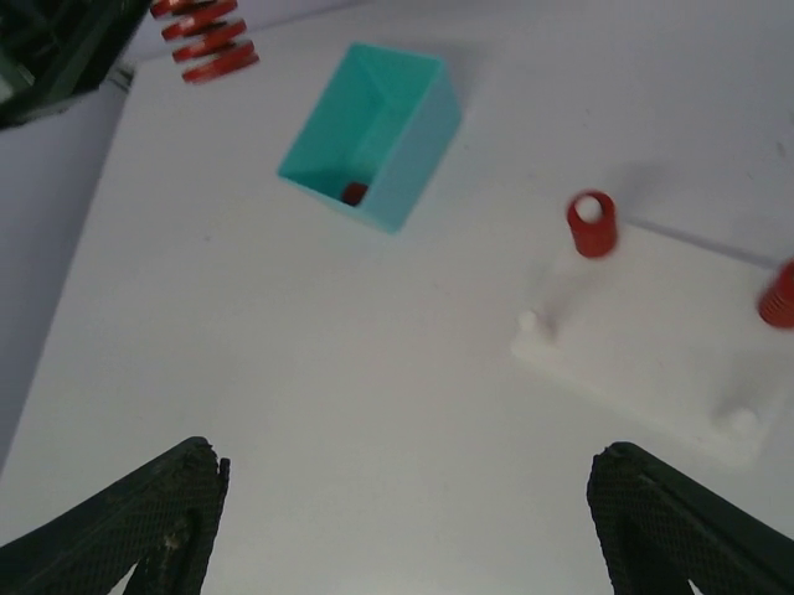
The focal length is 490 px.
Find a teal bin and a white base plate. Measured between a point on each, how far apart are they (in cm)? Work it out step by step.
Teal bin: at (370, 145), depth ≈ 49.4 cm
White base plate: at (651, 327), depth ≈ 33.3 cm
Difference in the image plane ≈ 26.9 cm
Depth difference = 49.4 - 33.3 = 16.1 cm
Straight-line distance = √(difference in the image plane² + depth difference²) = √(26.9² + 16.1²) = 31.3 cm
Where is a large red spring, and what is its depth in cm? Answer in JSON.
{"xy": [202, 25], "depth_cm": 18.9}
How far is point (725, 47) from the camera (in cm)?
37.4
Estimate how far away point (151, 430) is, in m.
0.51
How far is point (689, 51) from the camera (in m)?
0.39
